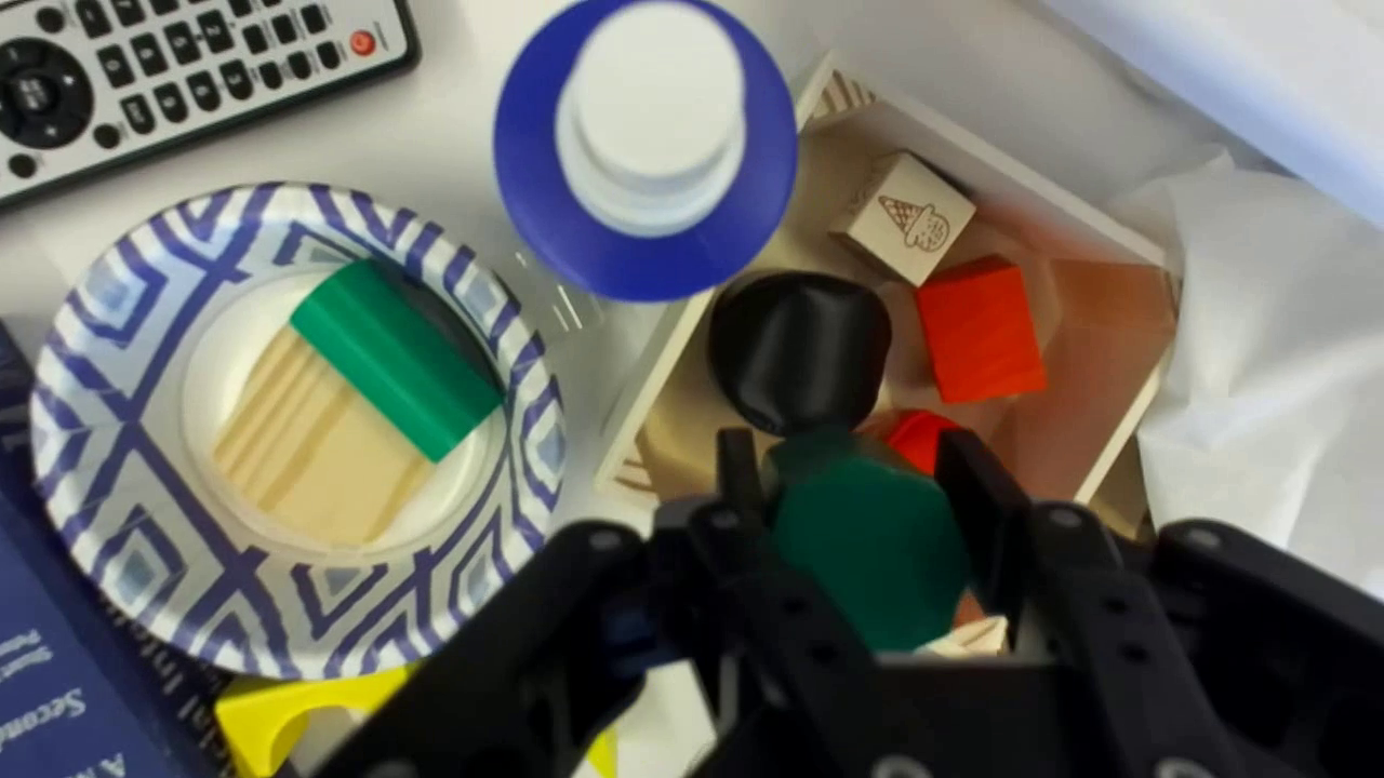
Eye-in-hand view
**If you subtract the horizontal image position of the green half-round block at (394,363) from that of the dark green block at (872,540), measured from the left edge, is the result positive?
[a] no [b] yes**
b

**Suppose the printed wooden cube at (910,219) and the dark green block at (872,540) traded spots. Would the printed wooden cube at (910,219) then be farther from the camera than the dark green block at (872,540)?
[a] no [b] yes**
a

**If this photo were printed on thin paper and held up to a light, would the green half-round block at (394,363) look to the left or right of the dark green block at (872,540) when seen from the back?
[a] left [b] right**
b

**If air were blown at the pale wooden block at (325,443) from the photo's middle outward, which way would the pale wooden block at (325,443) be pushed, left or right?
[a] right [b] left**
b

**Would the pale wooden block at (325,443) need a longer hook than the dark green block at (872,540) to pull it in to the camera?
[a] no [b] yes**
b

